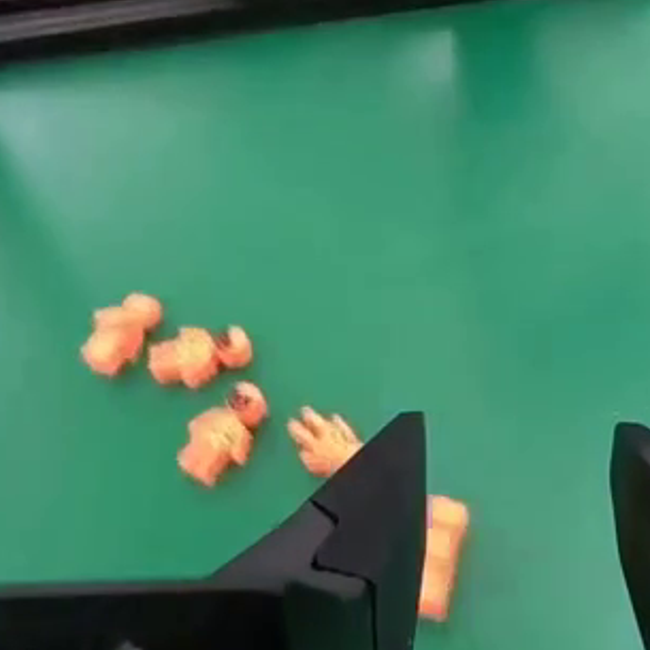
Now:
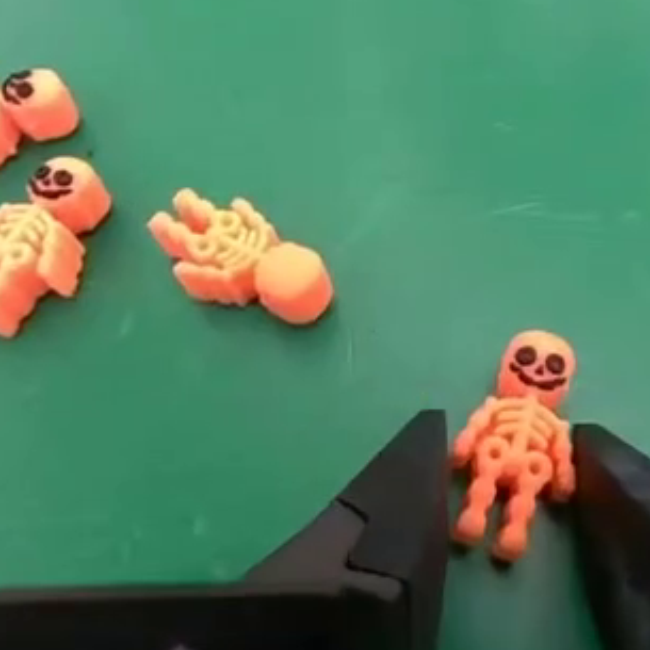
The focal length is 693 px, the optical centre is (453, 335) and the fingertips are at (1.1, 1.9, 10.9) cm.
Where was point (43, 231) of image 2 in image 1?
[231, 425]
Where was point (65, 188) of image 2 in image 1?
[244, 402]
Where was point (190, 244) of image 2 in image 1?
[309, 439]
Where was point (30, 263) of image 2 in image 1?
[223, 443]
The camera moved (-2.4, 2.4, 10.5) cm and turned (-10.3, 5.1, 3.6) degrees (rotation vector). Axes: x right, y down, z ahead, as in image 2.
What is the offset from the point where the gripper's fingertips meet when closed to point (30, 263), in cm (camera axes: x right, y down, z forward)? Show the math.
Same point in image 1: (223, 443)
Lens distortion: small
With the camera's turn undone = (223, 443) rotated by (10.3, -5.1, -3.6) degrees = (159, 336)
Disparity in x = 159 - 30 = 129 px
Pixels from centre = 159 - 453 = -294 px
Depth = (focal length * move right - pixels from centre * move ahead) / disparity = (693 * (-2.4) - (-294) * 10.5) / 129 = (-1663.2 - (-3087)) / 129 = 1423.8 / 129 = 11.0 cm
Right of the camera = (x - centre x) * depth / focal length = (30 - 453) * 11.0 / 693 = -6.7 cm
Down from the camera = (y - centre y) * depth / focal length = (263 - 335) * 11.0 / 693 = -1.1 cm
Offset = (right, down, depth) - fingertips = (-6.7, -1.1, 11.0) - (1.1, 1.9, 10.9) = (-7.8, -3.0, 0.1) cm
Between the fingers? no
